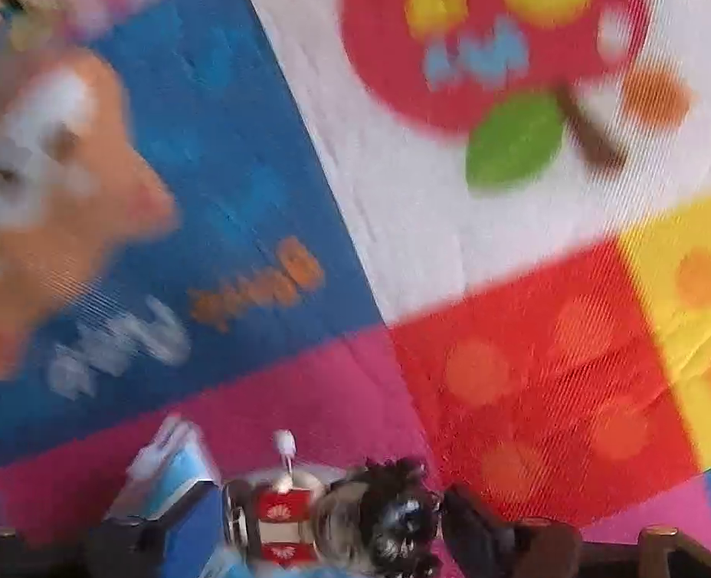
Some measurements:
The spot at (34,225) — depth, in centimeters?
Roughly 24.2cm from the viewpoint.
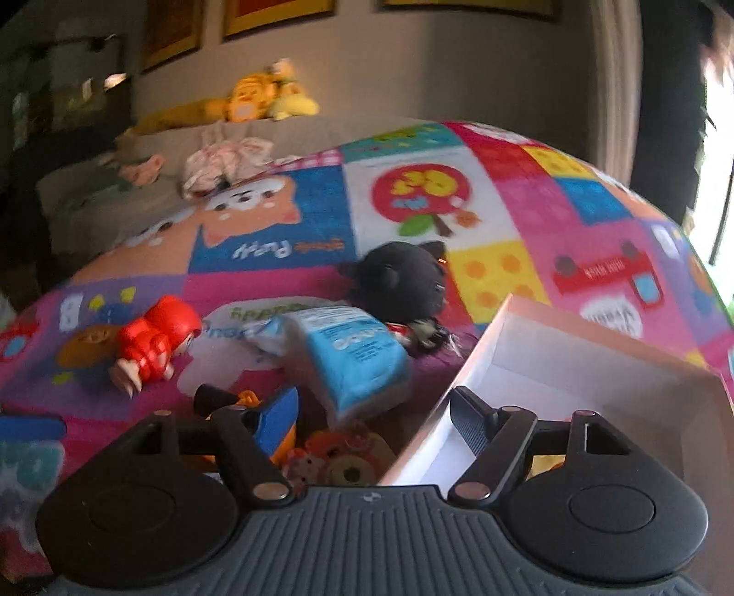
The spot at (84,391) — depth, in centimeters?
Roughly 20.4cm from the viewpoint.
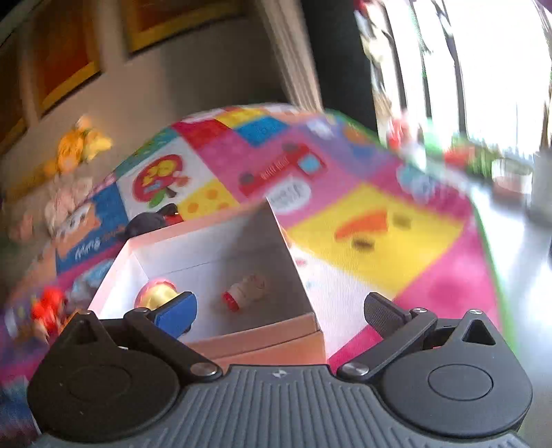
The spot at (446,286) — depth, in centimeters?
Roughly 21.5cm from the viewpoint.
